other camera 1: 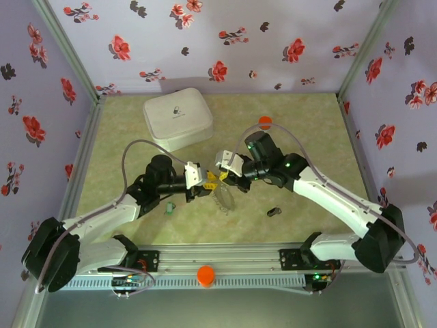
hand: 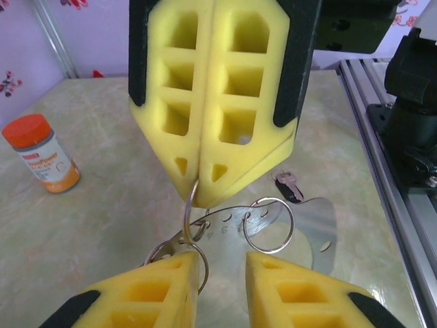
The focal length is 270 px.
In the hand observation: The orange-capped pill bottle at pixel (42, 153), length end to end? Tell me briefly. 0.116 meters, roughly.
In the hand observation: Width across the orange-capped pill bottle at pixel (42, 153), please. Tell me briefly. Maybe 0.050 meters.
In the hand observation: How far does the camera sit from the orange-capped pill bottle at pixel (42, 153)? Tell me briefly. Estimated at 0.351 meters.
